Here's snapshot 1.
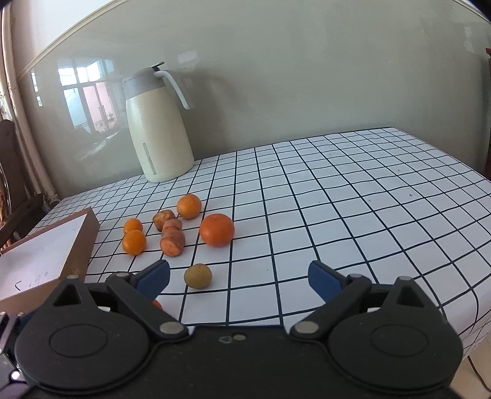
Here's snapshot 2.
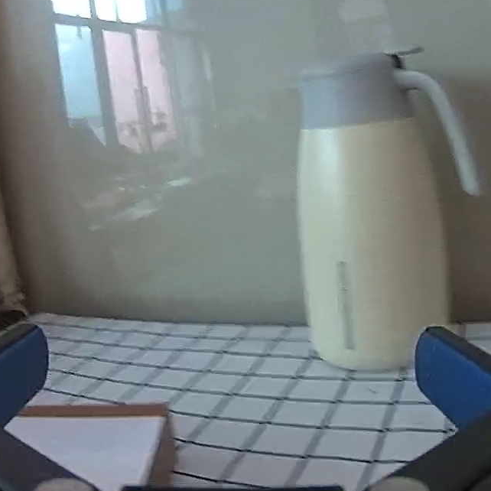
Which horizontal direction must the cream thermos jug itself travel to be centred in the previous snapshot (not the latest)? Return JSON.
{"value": "right"}

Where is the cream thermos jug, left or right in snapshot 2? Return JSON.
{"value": "right"}

